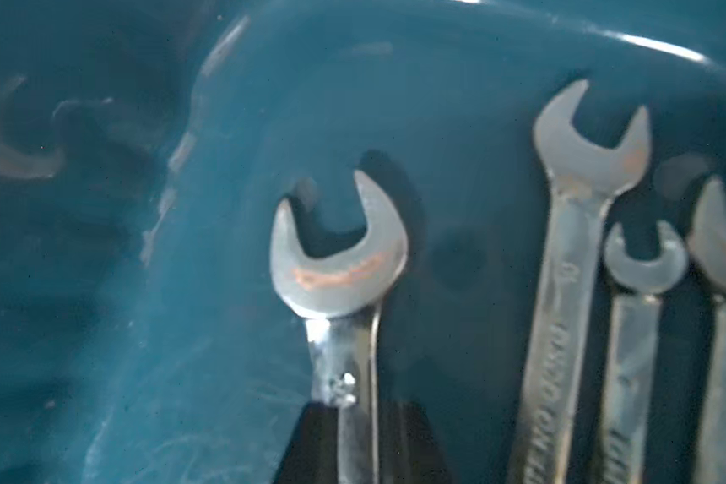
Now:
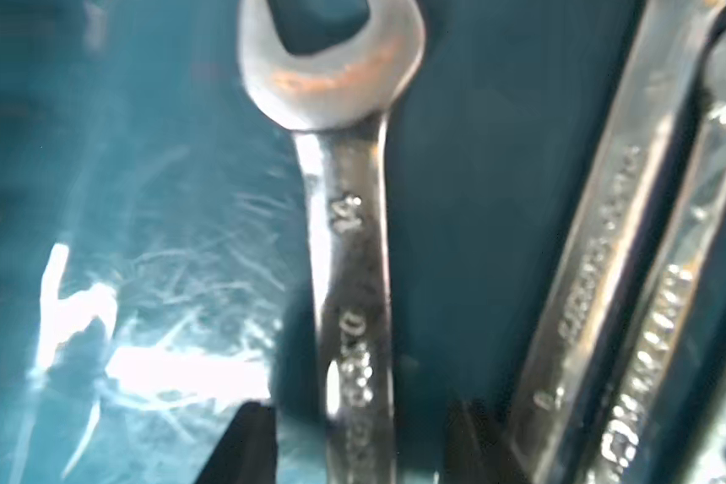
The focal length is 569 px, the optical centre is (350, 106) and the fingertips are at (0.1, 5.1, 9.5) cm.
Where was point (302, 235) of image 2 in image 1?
[299, 415]
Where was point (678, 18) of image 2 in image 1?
[576, 218]
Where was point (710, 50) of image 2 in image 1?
[605, 242]
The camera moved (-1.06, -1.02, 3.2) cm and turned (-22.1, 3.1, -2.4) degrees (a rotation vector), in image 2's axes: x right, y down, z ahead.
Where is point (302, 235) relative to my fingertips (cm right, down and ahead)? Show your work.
In image 1: (299, 415)
Lens distortion: small, but non-square pixels can throw off triangulation
Estimated depth ≈ 9.9 cm
Right of the camera = (x - centre x) × depth / focal length = (302 - 350) × 9.9 / 569 = -0.8 cm
Down from the camera = (y - centre y) × depth / focal length = (235 - 106) × 9.9 / 569 = 2.2 cm
From the fingertips = (right, down, depth) - fingertips = (-0.8, 2.2, 9.9) - (0.1, 5.1, 9.5) = (-0.9, -2.9, 0.4) cm
Would the fingertips close on that exact spot? no
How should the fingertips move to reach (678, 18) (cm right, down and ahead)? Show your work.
In image 1: (576, 218)
Lens distortion: small
Without the rotation = (576, 218) rotated by (22.1, -3.1, 2.4) degrees = (540, 4)
Parallax in x = 540 - 678 = -138 px
Pixels from centre = 540 - 350 = 190 px
Depth = (focal length × move right - pixels from centre × move ahead) / parallax = (569 × (-1.06) - 190 × 3.2) / (-138) = (-603.14 - 608) / (-138) = -1211.14 / (-138) = 8.8 cm
Right of the camera = (x - centre x) × depth / focal length = (678 - 350) × 8.8 / 569 = 5.1 cm
Down from the camera = (y - centre y) × depth / focal length = (18 - 106) × 8.8 / 569 = -1.4 cm
From the fingertips = (right, down, depth) - fingertips = (5.1, -1.4, 8.8) - (0.1, 5.1, 9.5) = (5.0, -6.5, -0.7) cm
Would the fingertips close on that exact spot? no
